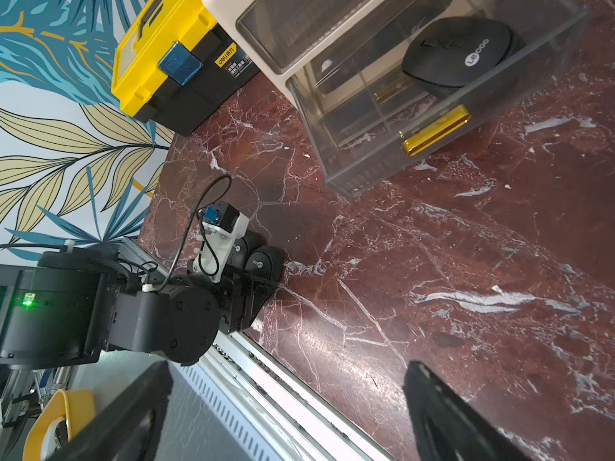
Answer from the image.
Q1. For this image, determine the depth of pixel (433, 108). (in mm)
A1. 206 millimeters

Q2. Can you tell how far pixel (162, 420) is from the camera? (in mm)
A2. 89 millimeters

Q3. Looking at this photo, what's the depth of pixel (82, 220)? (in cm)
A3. 63.5 centimeters

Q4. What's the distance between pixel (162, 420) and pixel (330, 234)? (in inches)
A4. 12.4 inches

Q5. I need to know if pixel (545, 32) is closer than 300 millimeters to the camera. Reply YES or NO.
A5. YES

